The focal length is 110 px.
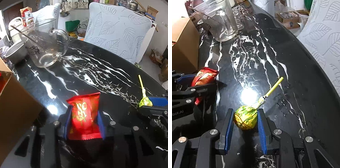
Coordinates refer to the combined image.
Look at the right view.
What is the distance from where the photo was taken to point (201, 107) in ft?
0.541

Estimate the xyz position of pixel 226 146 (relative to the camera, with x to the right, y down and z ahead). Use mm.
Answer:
(-20, 44, 63)

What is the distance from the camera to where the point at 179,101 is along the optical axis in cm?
10.2

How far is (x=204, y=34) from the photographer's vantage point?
34.3 centimetres

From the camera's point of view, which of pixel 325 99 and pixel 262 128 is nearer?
pixel 262 128

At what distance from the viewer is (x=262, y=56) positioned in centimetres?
19.8

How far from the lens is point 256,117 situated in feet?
0.361

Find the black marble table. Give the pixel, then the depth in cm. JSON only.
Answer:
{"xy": [290, 62], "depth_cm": 17.6}

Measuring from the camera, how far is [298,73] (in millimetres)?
161

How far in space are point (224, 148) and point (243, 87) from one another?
11.5 centimetres

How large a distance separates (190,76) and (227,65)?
0.078 metres

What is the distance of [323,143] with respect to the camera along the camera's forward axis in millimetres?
97

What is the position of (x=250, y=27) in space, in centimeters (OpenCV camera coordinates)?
(-1.2, -16.4, 27.8)

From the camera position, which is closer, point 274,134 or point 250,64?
point 274,134

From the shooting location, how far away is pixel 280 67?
0.577 ft

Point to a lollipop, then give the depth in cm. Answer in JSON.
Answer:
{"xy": [246, 117], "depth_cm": 10.6}

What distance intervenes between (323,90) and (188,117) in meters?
0.231

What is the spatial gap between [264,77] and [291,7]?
2091mm

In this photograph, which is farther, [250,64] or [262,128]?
[250,64]
